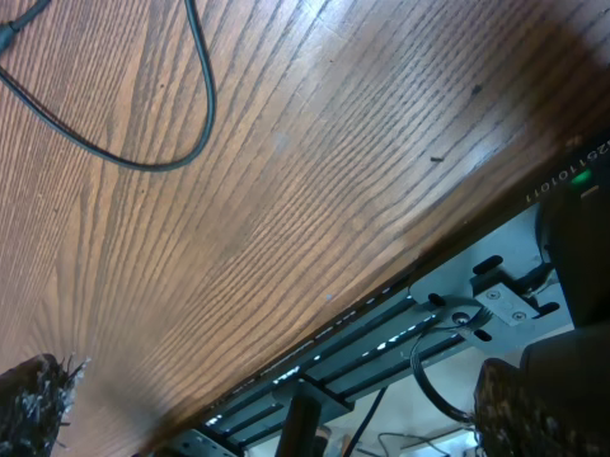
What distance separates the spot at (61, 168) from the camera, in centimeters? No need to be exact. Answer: 29 cm
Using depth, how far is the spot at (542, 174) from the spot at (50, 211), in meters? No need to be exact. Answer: 0.34 m
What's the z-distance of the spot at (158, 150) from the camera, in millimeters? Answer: 258 mm
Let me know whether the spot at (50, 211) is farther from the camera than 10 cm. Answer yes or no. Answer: Yes
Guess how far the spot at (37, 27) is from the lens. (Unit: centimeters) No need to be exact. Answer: 23 cm
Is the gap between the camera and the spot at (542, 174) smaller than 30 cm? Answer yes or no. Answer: Yes
